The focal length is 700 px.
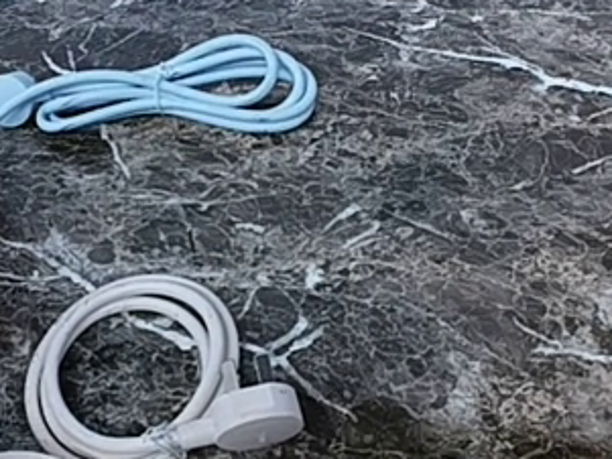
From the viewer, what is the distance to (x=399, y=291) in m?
0.334

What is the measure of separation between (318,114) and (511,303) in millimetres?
167

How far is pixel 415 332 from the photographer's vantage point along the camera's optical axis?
319mm

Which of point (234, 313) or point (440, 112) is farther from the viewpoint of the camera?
point (440, 112)

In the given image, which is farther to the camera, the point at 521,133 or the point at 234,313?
the point at 521,133

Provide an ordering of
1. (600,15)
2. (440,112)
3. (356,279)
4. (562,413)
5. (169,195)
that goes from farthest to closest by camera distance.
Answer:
(600,15), (440,112), (169,195), (356,279), (562,413)

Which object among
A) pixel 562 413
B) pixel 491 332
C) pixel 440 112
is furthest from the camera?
pixel 440 112

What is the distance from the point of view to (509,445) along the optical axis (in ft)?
0.916

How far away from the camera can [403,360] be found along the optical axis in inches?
12.23

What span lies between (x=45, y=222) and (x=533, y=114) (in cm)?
29.6

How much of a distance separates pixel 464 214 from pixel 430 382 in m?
0.100

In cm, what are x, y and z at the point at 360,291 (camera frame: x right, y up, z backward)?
(2.7, -3.0, -33.6)

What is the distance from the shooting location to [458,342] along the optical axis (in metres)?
0.314

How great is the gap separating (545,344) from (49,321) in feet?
0.799

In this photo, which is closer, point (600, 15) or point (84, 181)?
point (84, 181)

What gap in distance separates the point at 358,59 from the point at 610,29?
18.7cm

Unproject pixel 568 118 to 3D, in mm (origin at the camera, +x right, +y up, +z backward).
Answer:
(160, 66, -402)

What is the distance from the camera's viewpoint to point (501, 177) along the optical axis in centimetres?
37.6

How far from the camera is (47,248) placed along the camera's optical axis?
1.211 ft

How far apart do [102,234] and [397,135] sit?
0.178 meters

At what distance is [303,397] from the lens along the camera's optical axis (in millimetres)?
302

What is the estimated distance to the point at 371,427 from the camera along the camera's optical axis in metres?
0.291

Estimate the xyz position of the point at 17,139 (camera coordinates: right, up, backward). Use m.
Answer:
(-0.191, 0.060, -0.432)
